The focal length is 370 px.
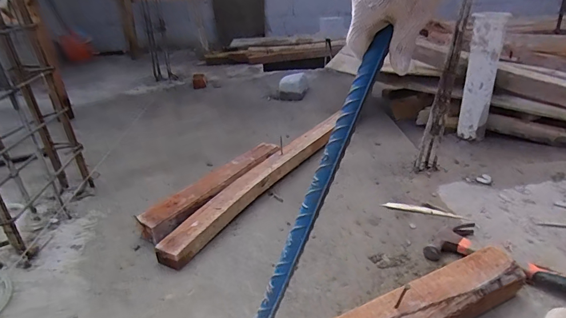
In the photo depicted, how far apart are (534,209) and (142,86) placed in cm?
181.8

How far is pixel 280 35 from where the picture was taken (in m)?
2.614

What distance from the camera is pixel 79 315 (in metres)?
0.621

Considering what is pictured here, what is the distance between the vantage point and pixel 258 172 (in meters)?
0.941

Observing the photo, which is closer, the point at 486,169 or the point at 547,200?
the point at 547,200

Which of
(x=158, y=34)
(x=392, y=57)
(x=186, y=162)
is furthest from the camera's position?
(x=158, y=34)

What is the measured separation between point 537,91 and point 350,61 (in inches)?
22.06

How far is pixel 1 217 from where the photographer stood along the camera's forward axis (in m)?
0.685

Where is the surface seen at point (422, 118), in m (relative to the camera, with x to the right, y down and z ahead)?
(0.465, -0.134, 1.233)

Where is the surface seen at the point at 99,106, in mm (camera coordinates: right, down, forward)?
(-799, -228, 1615)

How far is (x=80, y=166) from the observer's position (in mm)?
971

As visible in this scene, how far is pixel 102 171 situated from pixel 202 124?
1.348 ft

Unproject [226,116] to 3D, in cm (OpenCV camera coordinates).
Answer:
(-21.6, -16.1, 142.2)

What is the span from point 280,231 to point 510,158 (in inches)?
26.74

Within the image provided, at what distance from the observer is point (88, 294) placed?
2.168ft

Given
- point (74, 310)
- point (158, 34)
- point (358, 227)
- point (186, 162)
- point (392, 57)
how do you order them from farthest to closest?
point (158, 34)
point (186, 162)
point (358, 227)
point (74, 310)
point (392, 57)

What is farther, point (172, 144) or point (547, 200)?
point (172, 144)

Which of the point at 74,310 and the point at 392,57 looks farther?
the point at 74,310

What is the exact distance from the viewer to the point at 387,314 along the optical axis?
0.523 meters

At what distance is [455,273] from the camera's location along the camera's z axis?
0.580m

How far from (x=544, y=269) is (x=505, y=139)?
606mm

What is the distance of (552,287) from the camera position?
1.960ft

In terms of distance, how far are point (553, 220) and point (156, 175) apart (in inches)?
38.30
